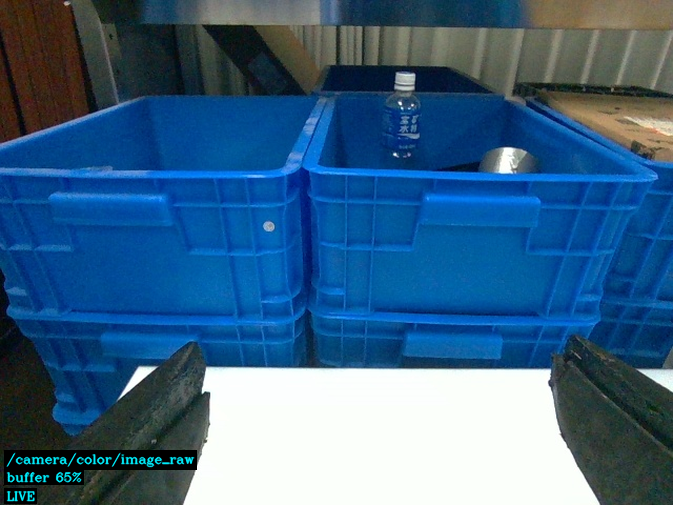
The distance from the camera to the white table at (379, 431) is 38.6 cm.
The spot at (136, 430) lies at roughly 7.7 cm from the camera.
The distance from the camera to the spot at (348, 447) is 37.2 cm.
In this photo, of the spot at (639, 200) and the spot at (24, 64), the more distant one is the spot at (24, 64).
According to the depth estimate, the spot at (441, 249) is 40.7 cm from the camera.
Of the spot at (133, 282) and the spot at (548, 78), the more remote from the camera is the spot at (548, 78).
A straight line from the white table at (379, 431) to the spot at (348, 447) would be 3.2 cm long.
